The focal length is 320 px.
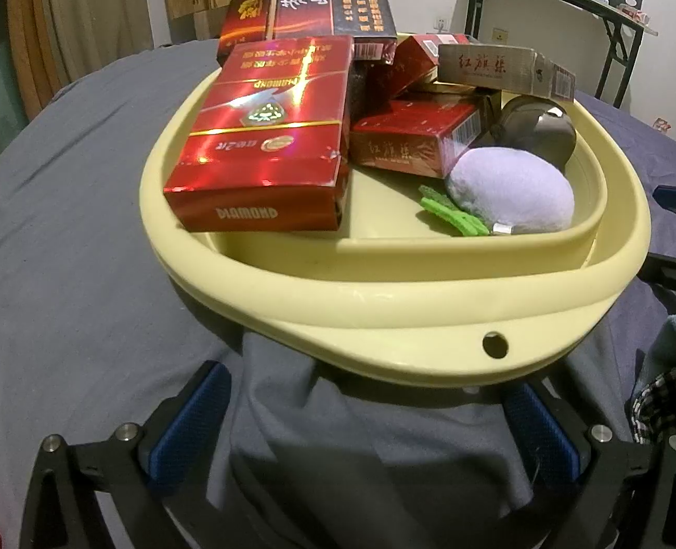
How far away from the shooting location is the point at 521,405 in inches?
3.17

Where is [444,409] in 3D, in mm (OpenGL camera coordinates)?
(34, -43, -92)

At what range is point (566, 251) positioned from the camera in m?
0.099

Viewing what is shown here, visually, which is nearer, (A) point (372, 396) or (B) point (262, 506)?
(B) point (262, 506)

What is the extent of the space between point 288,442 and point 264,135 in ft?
0.300

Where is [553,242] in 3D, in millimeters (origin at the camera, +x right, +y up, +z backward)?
(77, 11, -95)

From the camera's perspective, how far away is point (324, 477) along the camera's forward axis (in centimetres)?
7.2

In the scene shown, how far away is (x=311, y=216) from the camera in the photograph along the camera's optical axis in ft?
0.311

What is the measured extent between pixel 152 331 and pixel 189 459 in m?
0.059

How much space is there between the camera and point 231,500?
0.251 feet

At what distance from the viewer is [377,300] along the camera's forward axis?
0.265 ft

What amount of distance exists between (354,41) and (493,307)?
13.4 centimetres

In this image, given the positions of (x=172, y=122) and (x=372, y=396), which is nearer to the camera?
(x=372, y=396)

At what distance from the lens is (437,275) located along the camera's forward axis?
10.3 centimetres

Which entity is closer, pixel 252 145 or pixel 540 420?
pixel 540 420

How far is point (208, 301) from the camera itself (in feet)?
0.302

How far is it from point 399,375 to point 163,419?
6.6cm

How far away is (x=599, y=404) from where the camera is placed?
0.075 m

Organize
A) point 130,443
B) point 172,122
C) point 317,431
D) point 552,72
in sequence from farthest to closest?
point 172,122
point 552,72
point 317,431
point 130,443

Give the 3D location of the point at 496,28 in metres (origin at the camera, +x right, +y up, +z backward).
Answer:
(0.868, 1.412, -1.234)

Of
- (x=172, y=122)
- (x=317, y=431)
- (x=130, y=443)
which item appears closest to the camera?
(x=130, y=443)

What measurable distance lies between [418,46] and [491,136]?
6.5cm

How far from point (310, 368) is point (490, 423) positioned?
0.202 ft
